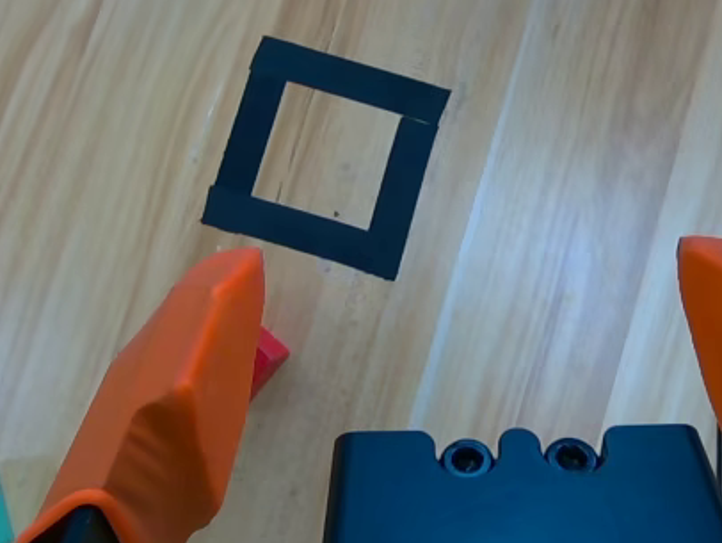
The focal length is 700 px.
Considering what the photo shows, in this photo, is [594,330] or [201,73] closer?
[594,330]

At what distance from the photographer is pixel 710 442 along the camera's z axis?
0.331 m

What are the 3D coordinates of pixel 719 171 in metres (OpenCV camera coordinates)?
(0.181, -0.050, 0.336)

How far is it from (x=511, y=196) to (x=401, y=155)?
6.0cm

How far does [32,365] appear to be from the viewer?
0.372 m

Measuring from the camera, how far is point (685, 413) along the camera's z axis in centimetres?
33.4

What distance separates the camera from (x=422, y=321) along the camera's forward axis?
350mm

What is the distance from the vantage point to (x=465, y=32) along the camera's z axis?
353mm

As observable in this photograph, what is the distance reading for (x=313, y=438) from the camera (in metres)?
0.354

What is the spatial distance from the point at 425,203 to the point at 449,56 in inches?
3.07

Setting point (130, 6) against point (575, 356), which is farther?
point (130, 6)

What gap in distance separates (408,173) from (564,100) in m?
0.089

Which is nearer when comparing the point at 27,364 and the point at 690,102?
the point at 690,102

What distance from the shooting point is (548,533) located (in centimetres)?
6.8

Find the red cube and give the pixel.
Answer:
(269, 355)

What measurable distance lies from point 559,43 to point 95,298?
0.888ft

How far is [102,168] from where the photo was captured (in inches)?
14.63

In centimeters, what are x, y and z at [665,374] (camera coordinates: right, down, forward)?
(15.1, 5.1, 33.6)
